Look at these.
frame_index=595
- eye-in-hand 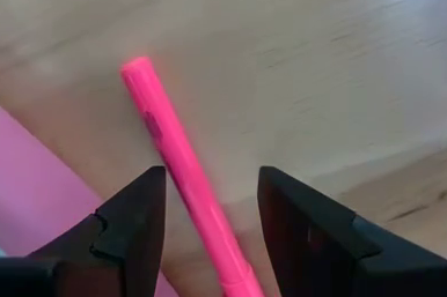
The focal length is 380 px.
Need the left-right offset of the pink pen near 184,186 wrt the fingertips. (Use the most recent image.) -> left: 1.0 cm
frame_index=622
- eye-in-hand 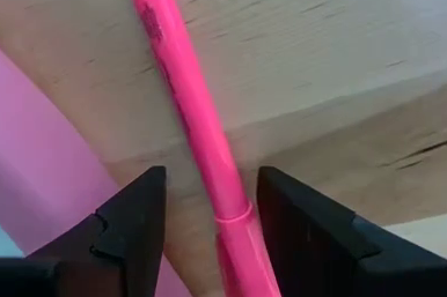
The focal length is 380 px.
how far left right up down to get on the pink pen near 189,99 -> left: 0.9 cm, then up: 2.6 cm
